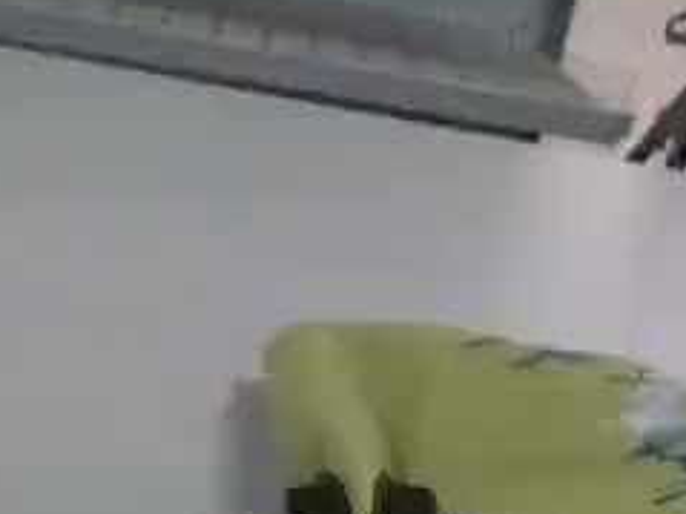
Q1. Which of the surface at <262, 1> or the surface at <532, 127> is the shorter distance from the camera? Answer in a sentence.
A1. Of the surface at <262, 1> and the surface at <532, 127>, nearest the camera position is the surface at <532, 127>.

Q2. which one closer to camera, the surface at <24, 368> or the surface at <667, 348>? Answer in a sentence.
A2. From the camera's viewpoint, the closer of the surface at <24, 368> and the surface at <667, 348> is the surface at <24, 368>.

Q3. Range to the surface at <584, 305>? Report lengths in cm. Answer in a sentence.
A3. From where the picture was taken, the surface at <584, 305> is about 39.4 cm away.

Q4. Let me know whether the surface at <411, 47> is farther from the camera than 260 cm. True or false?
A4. false

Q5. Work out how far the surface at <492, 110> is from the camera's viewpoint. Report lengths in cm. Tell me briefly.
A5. The surface at <492, 110> sits 108.0 cm from the camera.

